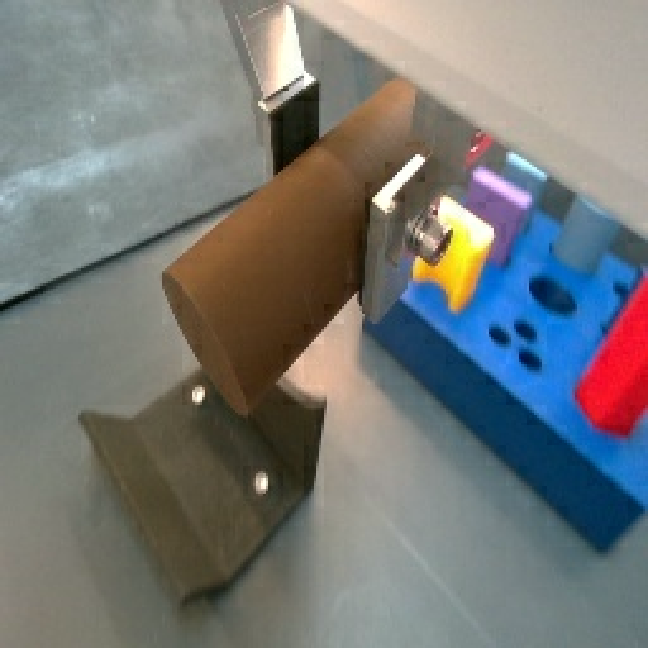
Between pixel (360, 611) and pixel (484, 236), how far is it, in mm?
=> Around 223 millimeters.
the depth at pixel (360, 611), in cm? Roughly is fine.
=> Around 24 centimeters.
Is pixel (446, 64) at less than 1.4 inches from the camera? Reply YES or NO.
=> NO.
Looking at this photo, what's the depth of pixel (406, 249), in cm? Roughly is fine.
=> Around 13 centimeters.
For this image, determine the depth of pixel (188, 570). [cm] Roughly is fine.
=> Around 22 centimeters.
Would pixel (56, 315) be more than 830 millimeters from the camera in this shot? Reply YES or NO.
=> NO.
